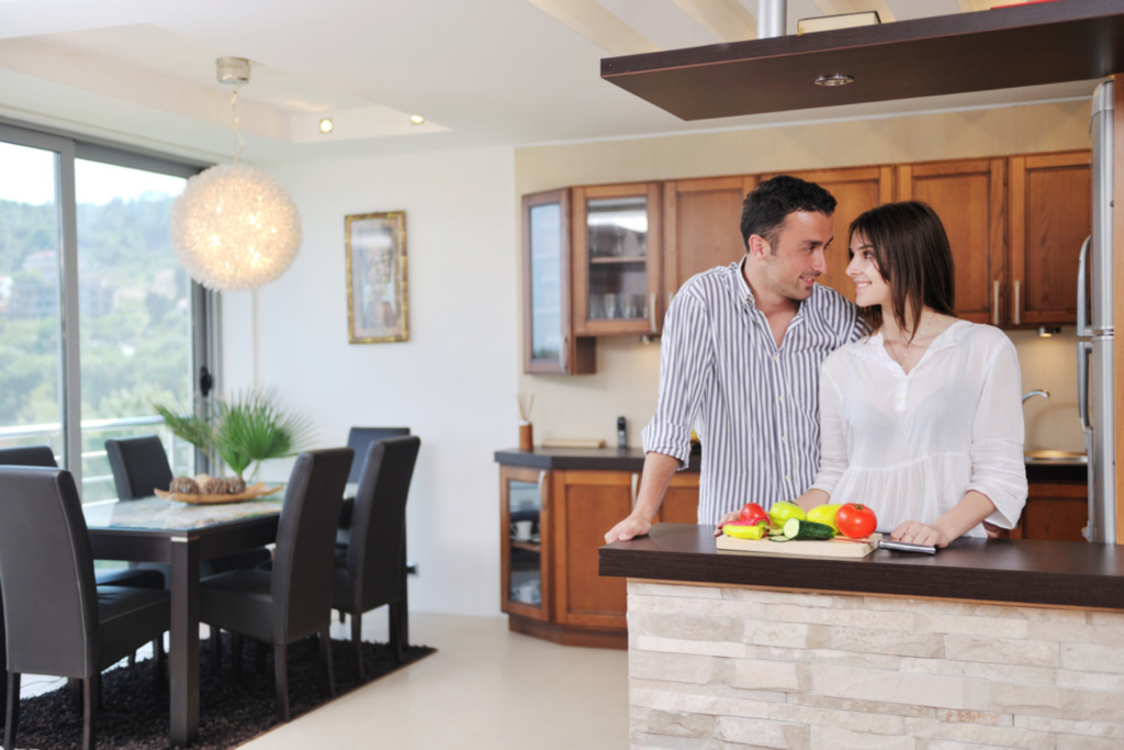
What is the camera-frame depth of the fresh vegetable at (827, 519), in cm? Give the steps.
Opposite edges: (806, 520), (841, 505)
Physical size across the line of sight ≈ 7.6 cm
Apparent size = √((841 − 806)² + (520 − 505)²) = 38 px
Focal length ≈ 1020 px
Distance = focal length × physical size ÷ apparent size = 1020 × 7.6 ÷ 38 = 204.0 cm
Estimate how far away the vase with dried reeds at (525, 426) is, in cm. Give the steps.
Opposite edges: (525, 394), (525, 451)
Physical size across the line of sight ≈ 31.0 cm
Apparent size = 451 − 394 = 57 px
Distance = focal length × physical size ÷ apparent size = 1020 × 31.0 ÷ 57 = 554.7 cm
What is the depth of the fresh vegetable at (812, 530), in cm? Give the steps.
Opposite edges: (782, 529), (834, 530)
Physical size across the line of sight ≈ 10.1 cm
Apparent size = √((834 − 782)² + (530 − 529)²) = 52 px
Distance = focal length × physical size ÷ apparent size = 1020 × 10.1 ÷ 52 = 198.1 cm
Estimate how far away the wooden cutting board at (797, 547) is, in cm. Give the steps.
Opposite edges: (716, 547), (878, 546)
Physical size across the line of sight ≈ 30.6 cm
Apparent size = √((878 − 716)² + (547 − 546)²) = 162 px
Distance = focal length × physical size ÷ apparent size = 1020 × 30.6 ÷ 162 = 192.7 cm
